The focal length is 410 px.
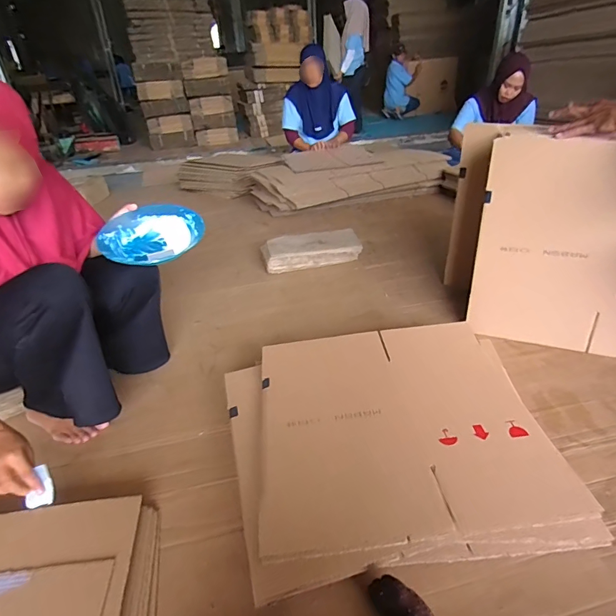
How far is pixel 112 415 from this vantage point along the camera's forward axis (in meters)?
0.905

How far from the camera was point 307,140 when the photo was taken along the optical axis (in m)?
2.534

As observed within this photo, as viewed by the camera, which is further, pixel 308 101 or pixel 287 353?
pixel 308 101

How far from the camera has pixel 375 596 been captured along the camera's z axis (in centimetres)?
59.1

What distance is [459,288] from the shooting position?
125.1 cm

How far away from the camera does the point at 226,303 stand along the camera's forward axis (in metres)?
1.409

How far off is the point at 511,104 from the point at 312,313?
1.684 m

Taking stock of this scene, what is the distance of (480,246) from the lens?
103.9cm

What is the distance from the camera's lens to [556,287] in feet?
3.336

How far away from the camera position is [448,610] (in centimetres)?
60.7

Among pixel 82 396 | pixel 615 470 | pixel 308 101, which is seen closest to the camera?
pixel 615 470

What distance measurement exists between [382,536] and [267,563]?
0.181 meters

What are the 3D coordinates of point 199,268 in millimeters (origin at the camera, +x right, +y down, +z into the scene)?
(-437, -157, 1659)

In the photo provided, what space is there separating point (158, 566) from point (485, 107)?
8.143 feet

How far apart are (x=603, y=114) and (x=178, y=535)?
1.163 m

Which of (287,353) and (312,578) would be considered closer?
(312,578)

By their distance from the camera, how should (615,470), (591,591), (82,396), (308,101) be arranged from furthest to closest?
1. (308,101)
2. (82,396)
3. (615,470)
4. (591,591)

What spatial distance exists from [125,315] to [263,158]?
1.751m

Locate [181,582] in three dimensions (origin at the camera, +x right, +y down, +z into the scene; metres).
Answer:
(-0.209, 0.453, 0.679)

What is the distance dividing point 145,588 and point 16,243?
2.247 feet

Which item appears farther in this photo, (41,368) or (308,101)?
(308,101)

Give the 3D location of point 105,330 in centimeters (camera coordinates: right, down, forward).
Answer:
(-48.8, 5.5, 99.4)

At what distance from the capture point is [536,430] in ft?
2.507
